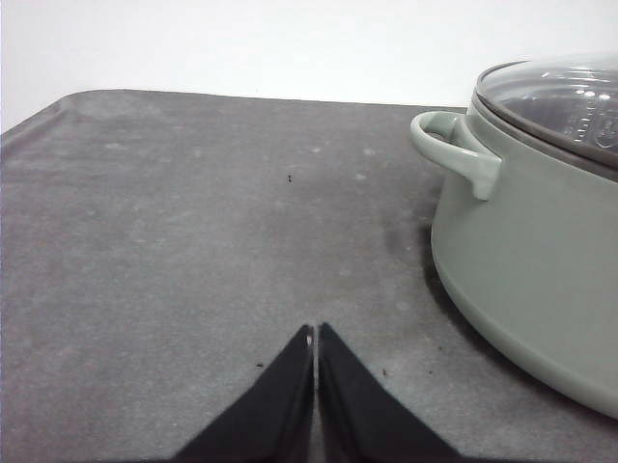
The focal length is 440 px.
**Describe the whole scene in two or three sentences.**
A pale grey-green pot with a loop handle and a clear lid sits at the right, partly cut off by the edge of the photo. It rests on a dark grey, slightly speckled surface that is mostly bare, with a plain white background behind it. Dark, pointed gripper fingers reach in from the bottom.

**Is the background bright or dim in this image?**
The background is bright and nearly white.

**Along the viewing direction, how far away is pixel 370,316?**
About 11.8 inches

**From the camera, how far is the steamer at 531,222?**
About 8.3 inches

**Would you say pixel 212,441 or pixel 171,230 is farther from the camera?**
Pixel 171,230

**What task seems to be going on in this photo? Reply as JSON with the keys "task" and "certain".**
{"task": "unclear; possibly approaching or handling a lidded pot", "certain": false}

